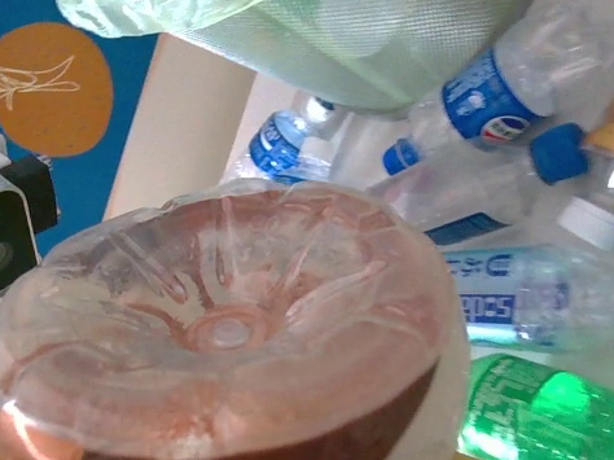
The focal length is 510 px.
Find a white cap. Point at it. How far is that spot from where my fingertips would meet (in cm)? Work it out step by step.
Where the fingertips would meet: at (241, 455), depth ≈ 9.4 cm
White cap: at (597, 227), depth ≈ 25.7 cm
Forward = object depth - fingertip depth = 25.7 - 9.4 = 16.3 cm
Right of the fingertips ≈ 18.4 cm
Down from the fingertips ≈ -5.7 cm
Straight-line distance = √(forward² + right² + down²) = √(16.3² + 18.4² + (-5.7)²) = 25.2 cm
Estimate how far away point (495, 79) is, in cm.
30.5
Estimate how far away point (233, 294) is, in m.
0.076
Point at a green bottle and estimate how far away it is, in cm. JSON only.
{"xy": [578, 436], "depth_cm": 23.1}
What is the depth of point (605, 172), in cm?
25.5
